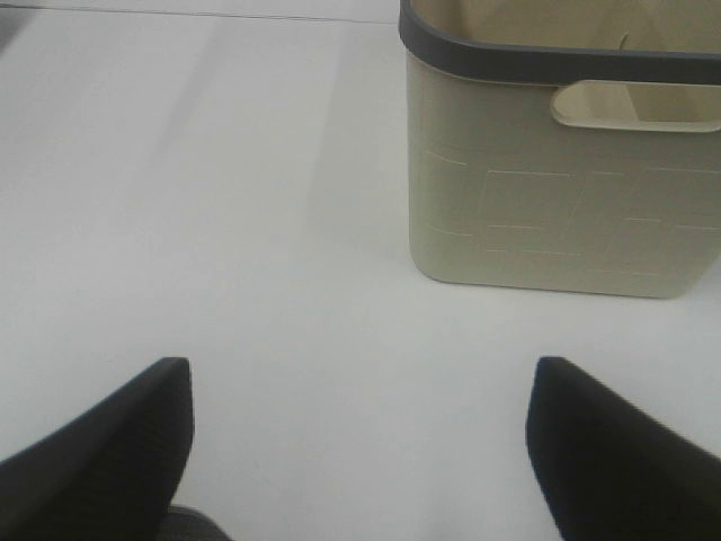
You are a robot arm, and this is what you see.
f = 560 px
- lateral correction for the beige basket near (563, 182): right
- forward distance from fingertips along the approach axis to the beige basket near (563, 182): 21 centimeters
